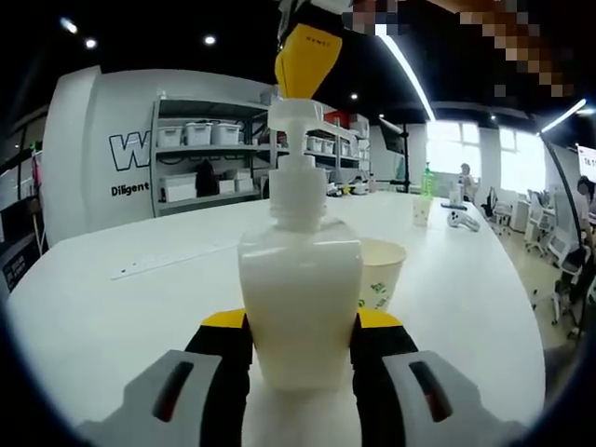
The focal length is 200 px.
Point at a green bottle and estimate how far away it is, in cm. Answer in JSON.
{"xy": [426, 176], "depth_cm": 112.8}
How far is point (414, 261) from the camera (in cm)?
33.6
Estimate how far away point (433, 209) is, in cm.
89.7
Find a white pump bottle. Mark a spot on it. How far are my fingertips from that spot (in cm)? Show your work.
Where the fingertips would meet: at (299, 300), depth ≈ 12.4 cm
White pump bottle: at (301, 263), depth ≈ 7.9 cm
Forward = object depth - fingertip depth = 7.9 - 12.4 = -4.5 cm
Right of the fingertips ≈ 0.2 cm
Down from the fingertips ≈ -3.5 cm
Distance = √(forward² + right² + down²) = √((-4.5)² + 0.2² + (-3.5)²) = 5.7 cm
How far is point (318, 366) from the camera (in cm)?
9.3
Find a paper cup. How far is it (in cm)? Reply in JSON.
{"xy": [384, 258], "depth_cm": 19.0}
